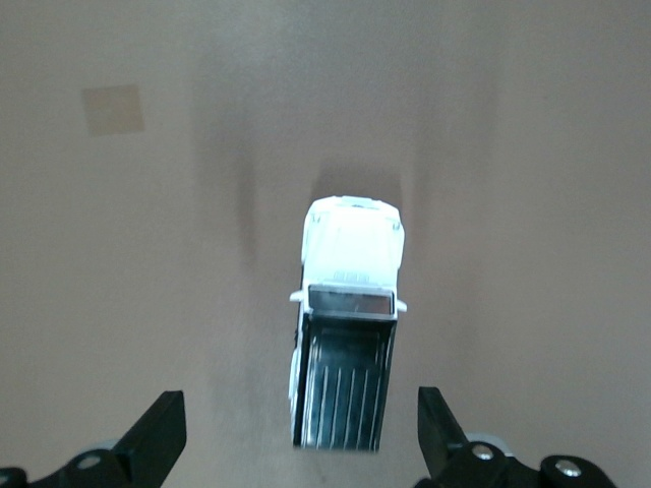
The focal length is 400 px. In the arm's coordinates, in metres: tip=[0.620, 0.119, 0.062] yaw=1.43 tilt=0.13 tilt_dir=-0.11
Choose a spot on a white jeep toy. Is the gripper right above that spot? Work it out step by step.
White jeep toy: at (345, 336)
Spot straight below the gripper: (305, 376)
Offset right in the image: about 0.018 m
Offset up in the image: about 0.020 m
Image right, in the arm's axes = (cos(yaw), sin(yaw)) = (cos(1.43), sin(1.43)) = (0.140, 0.990)
Image up, in the arm's axes = (-sin(yaw), cos(yaw)) = (-0.990, 0.140)
Move = offset right * image right + offset up * image up = 0.018 * (0.140, 0.990) + 0.020 * (-0.990, 0.140) = (-0.017, 0.021) m
Target = tip + move = (0.620, 0.119) + (-0.017, 0.021) = (0.603, 0.140) m
Length of the move = sqrt((-0.017)^2 + 0.021^2) = 0.027 m
Lined up (within 0.02 m)? 0.027 >= 0.02, so no
